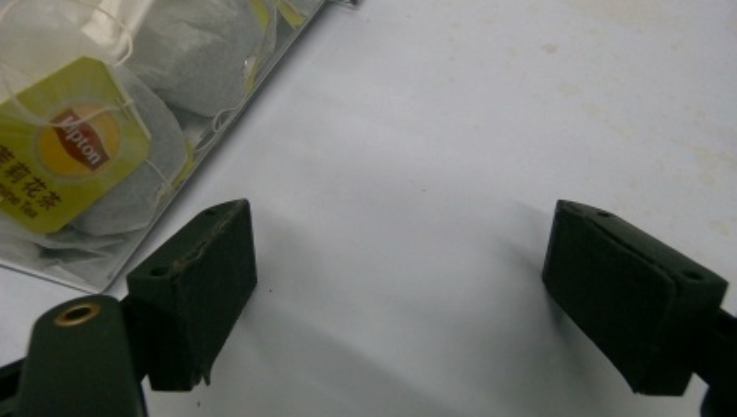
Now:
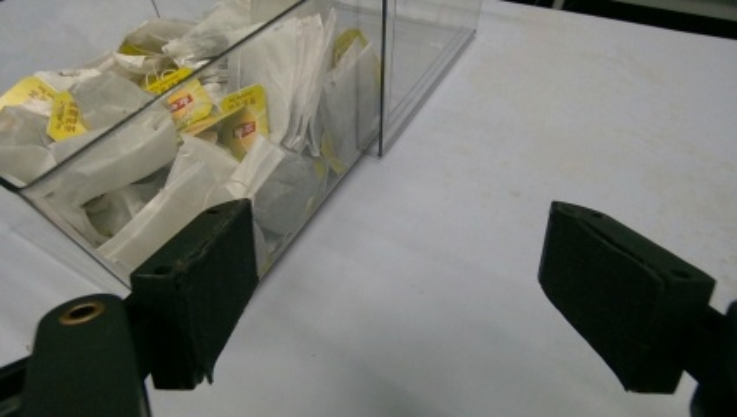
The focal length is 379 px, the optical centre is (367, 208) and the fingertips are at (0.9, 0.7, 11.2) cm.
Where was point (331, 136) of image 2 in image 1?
out of view
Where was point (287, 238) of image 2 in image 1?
[220, 123]
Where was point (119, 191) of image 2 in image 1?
out of view
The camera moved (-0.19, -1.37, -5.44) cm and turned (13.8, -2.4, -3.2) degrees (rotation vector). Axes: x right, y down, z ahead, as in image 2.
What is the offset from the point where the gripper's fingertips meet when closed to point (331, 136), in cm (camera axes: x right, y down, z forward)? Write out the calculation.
Same point in image 1: out of view, so can't triangulate
Estimated depth ≈ 17.8 cm
Right of the camera = (x - centre x) * depth / focal length = (331 - 367) * 17.8 / 379 = -1.7 cm
Down from the camera = (y - centre y) * depth / focal length = (136 - 208) * 17.8 / 379 = -3.4 cm
Offset = (right, down, depth) - fingertips = (-1.7, -3.4, 17.8) - (0.9, 0.7, 11.2) = (-2.6, -4.1, 6.6) cm
Is that point where the fingertips would close? no
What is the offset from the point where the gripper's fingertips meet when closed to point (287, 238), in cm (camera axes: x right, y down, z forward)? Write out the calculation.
Same point in image 1: (220, 123)
Lens distortion: small
Without the rotation = (220, 123) rotated by (-13.8, 2.4, 3.2) degrees = (244, 209)
Disparity in x = 244 - 287 = -43 px
Pixels from centre = 244 - 367 = -123 px
Depth = (focal length * move right - pixels from centre * move ahead) / disparity = (379 * (-0.19) - (-123) * (-5.44)) / (-43) = (-72.01 - 669.12) / (-43) = -741.13 / (-43) = 17.2 cm
Right of the camera = (x - centre x) * depth / focal length = (287 - 367) * 17.2 / 379 = -3.6 cm
Down from the camera = (y - centre y) * depth / focal length = (238 - 208) * 17.2 / 379 = 1.4 cm
Offset = (right, down, depth) - fingertips = (-3.6, 1.4, 17.2) - (0.9, 0.7, 11.2) = (-4.5, 0.7, 6.0) cm
Is that point where the fingertips would close? no
